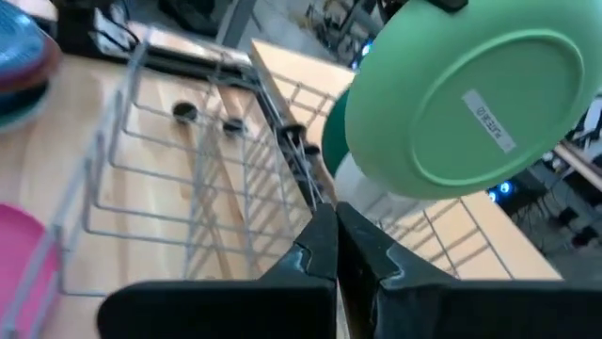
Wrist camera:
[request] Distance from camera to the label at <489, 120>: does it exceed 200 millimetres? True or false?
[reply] True
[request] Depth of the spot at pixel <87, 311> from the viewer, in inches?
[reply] 12.2 inches or so.
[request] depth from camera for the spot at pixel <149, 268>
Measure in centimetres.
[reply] It's about 36.8 centimetres away.
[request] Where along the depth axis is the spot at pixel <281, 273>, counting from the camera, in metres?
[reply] Roughly 0.061 metres.
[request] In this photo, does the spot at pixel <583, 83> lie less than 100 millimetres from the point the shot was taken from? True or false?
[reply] False
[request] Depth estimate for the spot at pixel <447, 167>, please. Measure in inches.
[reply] 12.1 inches or so.
